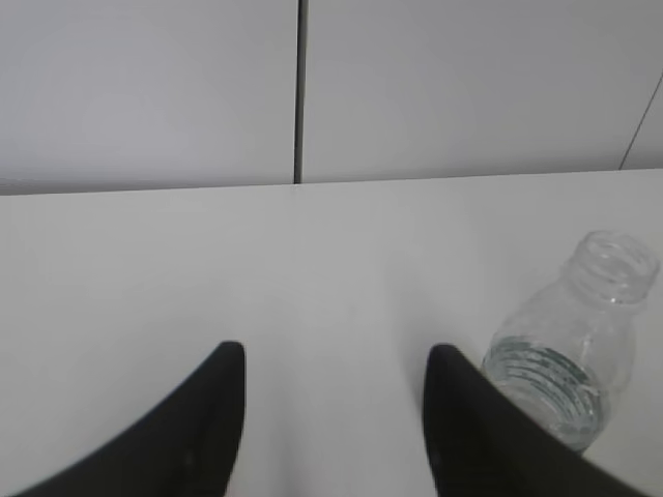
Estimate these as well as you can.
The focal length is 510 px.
**Question:** sideways offset the bottle at (565, 347) vs gripper
A: 4 in right
B: 4 in left
**Answer:** A

**Question:** How much further along its pointing direction must the tool tip go to reach the level of the bottle at (565, 347) (inches)? Round it.
**Answer:** 3 in

